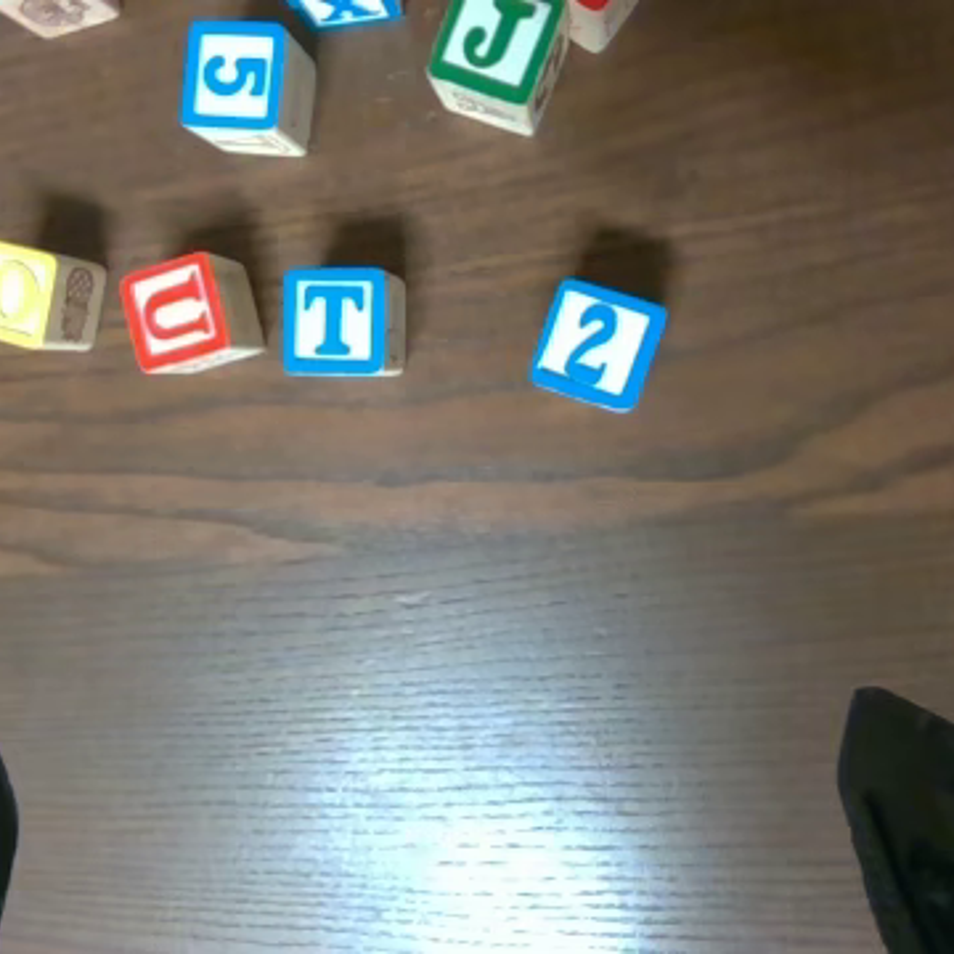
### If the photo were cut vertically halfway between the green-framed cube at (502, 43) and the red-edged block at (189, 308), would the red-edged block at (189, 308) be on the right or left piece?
Left.

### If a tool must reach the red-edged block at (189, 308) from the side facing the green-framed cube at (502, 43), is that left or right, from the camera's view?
Right.

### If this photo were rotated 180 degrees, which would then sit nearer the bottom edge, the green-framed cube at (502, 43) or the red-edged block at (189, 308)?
The green-framed cube.

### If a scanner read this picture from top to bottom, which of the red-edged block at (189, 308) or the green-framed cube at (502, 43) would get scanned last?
The red-edged block.

